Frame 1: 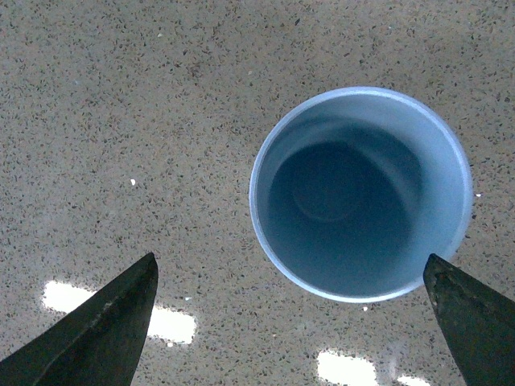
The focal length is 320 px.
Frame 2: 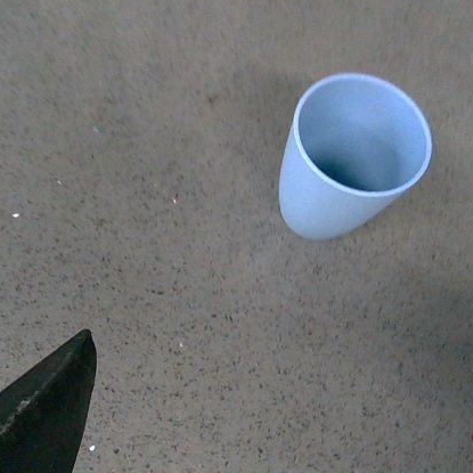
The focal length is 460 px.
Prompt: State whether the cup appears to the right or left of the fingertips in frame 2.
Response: right

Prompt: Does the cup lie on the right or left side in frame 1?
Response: right

